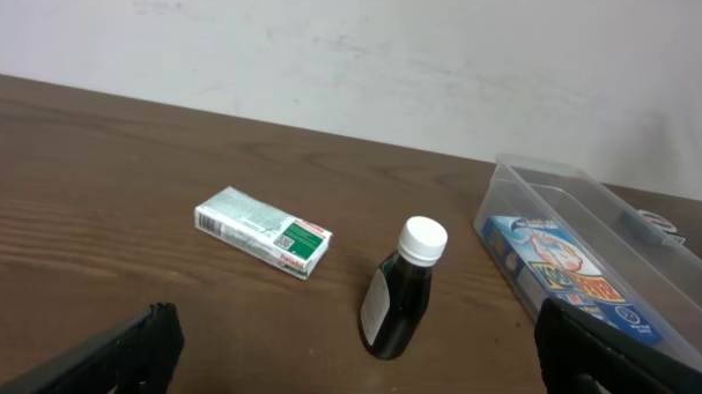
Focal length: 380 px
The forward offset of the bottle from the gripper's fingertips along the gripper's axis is 12.9 cm.
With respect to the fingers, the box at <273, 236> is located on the left.
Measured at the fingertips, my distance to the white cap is 15.6 cm.
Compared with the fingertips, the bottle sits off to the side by 3.4 cm right.
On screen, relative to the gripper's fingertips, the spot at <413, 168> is higher.
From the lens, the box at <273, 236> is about 33.5 cm away.
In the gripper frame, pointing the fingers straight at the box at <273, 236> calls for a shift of 6.7 cm left and 11.5 cm down.
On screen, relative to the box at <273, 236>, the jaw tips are lower.
